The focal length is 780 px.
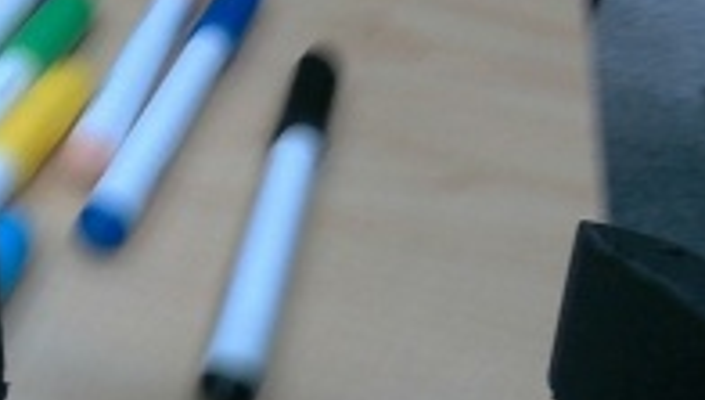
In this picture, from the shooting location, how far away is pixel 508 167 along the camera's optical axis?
271mm

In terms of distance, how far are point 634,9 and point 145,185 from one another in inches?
64.61

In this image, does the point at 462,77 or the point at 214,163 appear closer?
the point at 214,163

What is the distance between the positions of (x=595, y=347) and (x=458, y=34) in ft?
0.767

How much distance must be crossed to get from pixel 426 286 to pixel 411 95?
0.270 ft

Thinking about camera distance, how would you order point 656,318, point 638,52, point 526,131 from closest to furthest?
1. point 656,318
2. point 526,131
3. point 638,52

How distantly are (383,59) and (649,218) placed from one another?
109.1 centimetres

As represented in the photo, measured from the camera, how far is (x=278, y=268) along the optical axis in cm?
20.5

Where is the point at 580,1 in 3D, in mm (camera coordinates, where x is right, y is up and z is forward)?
(91, 81, 349)

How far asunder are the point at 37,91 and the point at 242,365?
107mm

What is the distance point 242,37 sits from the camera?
273 mm

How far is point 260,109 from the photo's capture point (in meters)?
0.262

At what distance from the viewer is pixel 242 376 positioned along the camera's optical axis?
180 millimetres

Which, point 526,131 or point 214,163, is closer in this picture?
point 214,163

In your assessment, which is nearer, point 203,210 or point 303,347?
point 303,347

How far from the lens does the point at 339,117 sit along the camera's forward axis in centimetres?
26.9

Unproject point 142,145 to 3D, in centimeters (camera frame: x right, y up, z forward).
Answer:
(-6.1, 1.6, 22.1)

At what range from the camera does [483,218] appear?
253 millimetres

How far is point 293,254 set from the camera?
22.6 centimetres

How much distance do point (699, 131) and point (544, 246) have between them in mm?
1332

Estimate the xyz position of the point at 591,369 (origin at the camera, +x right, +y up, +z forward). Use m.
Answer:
(0.027, -0.020, 0.096)

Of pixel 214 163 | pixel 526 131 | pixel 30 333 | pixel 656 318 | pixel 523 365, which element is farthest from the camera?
pixel 526 131

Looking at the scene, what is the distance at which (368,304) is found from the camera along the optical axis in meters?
0.220
